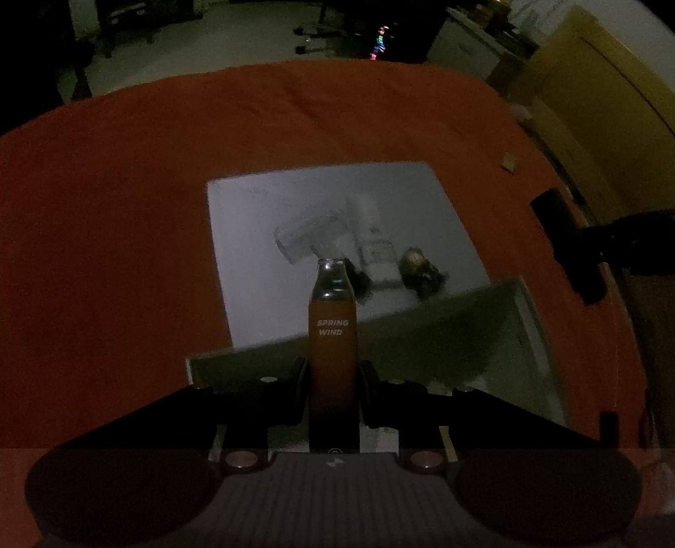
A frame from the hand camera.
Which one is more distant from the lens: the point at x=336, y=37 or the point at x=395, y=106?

The point at x=336, y=37.

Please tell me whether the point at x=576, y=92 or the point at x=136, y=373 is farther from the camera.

The point at x=576, y=92.

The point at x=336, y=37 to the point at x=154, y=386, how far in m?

2.316 m.

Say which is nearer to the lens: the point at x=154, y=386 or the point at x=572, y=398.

The point at x=154, y=386.

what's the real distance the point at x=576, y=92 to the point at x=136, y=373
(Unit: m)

1.197 m.

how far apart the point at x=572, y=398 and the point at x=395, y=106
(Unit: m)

0.699 m.

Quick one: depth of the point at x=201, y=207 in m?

0.403 m.

